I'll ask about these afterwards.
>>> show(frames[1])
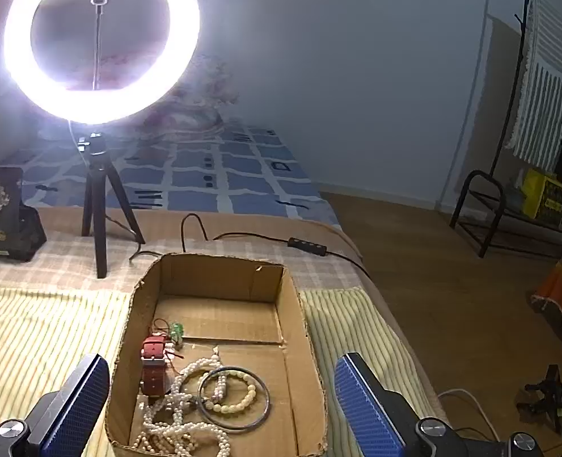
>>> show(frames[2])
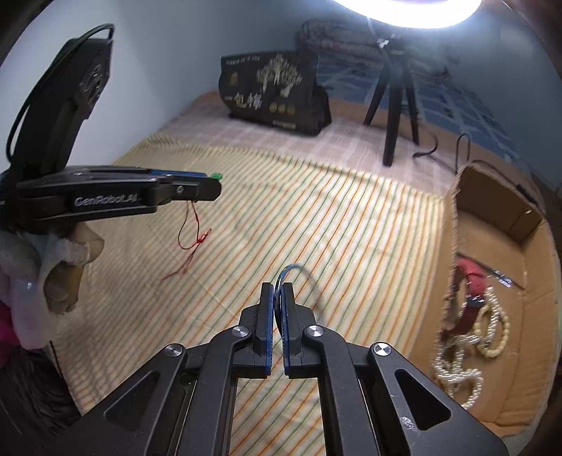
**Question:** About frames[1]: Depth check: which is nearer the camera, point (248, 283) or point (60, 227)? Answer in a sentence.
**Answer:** Comparing point (248, 283) with point (60, 227), the nearer to the camera is point (248, 283).

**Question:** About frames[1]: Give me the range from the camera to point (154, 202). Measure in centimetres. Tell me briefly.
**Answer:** By my estimate, point (154, 202) is 72.8 centimetres from the camera.

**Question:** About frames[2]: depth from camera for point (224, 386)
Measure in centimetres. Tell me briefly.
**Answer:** Along the camera's viewing axis, point (224, 386) is 5.0 centimetres out.

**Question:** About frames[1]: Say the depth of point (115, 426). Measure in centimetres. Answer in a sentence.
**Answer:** The estimated depth of point (115, 426) from the camera is 21.8 centimetres.

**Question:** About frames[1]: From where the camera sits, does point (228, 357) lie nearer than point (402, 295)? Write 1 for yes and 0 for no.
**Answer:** 1

